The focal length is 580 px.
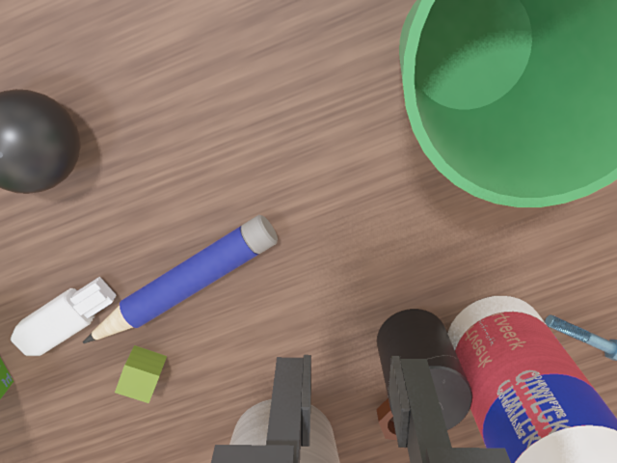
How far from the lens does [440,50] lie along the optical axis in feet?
0.76

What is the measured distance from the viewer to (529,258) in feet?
0.89

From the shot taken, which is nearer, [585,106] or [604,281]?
[585,106]

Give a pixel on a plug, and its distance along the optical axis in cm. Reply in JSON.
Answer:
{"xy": [61, 317], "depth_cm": 26.5}

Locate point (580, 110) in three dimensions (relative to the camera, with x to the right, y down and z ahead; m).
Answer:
(0.091, -0.041, 0.194)

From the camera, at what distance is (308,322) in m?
0.28

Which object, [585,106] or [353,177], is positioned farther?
[353,177]

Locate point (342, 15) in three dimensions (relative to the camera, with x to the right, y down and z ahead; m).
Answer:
(0.014, -0.085, 0.230)

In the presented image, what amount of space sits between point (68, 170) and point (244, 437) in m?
0.14

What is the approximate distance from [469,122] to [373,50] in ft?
0.16

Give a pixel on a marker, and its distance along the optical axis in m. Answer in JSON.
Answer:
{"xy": [189, 277], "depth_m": 0.255}

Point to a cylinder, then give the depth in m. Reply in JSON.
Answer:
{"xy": [433, 345], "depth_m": 0.248}

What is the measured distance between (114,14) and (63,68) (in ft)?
0.10

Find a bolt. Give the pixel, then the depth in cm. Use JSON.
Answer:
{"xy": [589, 338], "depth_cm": 27.7}

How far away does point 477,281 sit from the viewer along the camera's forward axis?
27.4cm

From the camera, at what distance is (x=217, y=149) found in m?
0.25

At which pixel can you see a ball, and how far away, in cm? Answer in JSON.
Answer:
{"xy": [22, 141], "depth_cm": 21.0}

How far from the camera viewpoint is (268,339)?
0.28 m

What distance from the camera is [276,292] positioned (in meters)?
0.28

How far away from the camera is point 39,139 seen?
0.21m

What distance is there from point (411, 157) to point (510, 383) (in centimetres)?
10.0

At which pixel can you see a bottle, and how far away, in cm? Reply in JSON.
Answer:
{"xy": [533, 390], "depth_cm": 21.2}
